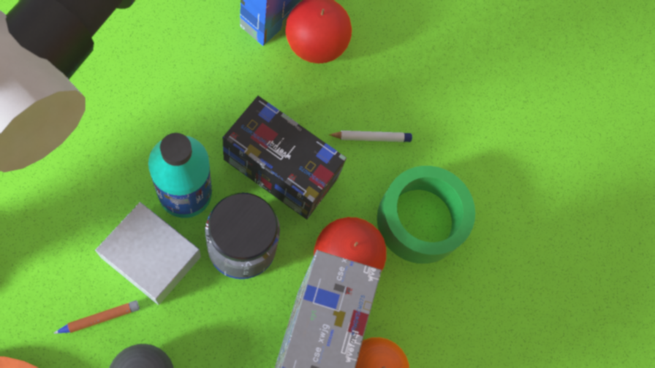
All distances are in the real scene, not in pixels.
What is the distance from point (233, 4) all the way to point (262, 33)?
0.073 meters

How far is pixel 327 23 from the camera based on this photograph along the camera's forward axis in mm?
870

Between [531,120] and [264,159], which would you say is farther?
[531,120]

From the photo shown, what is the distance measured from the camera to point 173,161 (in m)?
0.719

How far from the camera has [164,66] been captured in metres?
0.908

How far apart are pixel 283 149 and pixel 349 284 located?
0.223 meters

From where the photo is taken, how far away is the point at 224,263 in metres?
0.772

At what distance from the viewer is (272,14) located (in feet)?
2.878

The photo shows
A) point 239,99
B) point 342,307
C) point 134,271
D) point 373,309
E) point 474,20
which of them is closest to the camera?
point 342,307

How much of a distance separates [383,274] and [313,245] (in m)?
0.087

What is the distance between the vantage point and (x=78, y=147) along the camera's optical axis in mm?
864

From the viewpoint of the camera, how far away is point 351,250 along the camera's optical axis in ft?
2.584

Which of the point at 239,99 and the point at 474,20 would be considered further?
the point at 474,20

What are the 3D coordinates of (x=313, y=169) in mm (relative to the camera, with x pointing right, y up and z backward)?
(-15, 16, -811)

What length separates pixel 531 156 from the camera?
0.927 metres

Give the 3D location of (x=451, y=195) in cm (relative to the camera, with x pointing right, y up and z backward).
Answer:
(14.3, -1.3, -86.6)

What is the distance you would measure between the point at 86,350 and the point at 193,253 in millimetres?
152
